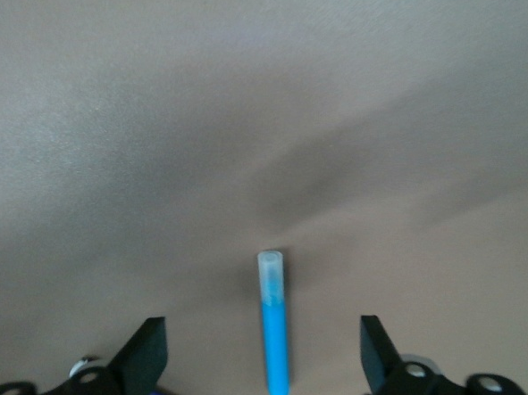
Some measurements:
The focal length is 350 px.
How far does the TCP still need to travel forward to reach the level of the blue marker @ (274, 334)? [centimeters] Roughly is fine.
7
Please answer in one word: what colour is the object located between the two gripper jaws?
Blue
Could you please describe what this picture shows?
A slim, bright blue stick-like object with a pale, translucent end is seen against a plain greyish surface, with the two black jaws of a gripper at the bottom corners.
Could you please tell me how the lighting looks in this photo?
The lighting is dim and soft, with blurry shadows across the surface.
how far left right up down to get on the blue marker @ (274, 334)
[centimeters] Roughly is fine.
0 to the right, 4 down
